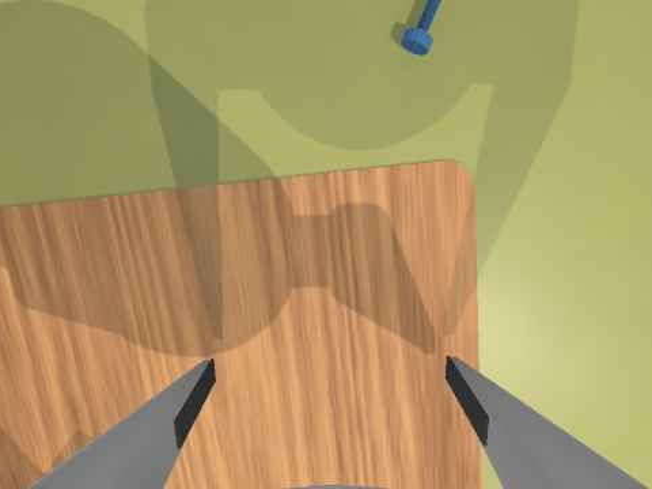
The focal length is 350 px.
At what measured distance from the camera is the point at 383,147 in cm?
12.5

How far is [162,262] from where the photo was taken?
133 millimetres

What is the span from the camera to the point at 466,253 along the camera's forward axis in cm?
13.2

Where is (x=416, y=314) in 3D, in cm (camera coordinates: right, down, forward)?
(3.5, 2.7, 13.7)

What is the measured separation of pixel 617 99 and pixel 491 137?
4.5cm

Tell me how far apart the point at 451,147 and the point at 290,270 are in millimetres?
74

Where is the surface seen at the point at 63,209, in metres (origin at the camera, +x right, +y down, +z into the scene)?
(-0.097, -0.013, 0.129)

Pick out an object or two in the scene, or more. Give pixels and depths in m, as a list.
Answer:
- bolt [420, 37]: 0.110 m

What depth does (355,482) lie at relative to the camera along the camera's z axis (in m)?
0.15

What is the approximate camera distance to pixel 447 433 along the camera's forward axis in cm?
14.7

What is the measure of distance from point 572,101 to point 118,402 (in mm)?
208

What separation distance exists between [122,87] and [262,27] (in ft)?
0.17

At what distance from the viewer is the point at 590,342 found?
139mm

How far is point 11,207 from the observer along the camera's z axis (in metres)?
0.13

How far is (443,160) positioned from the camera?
0.12 m
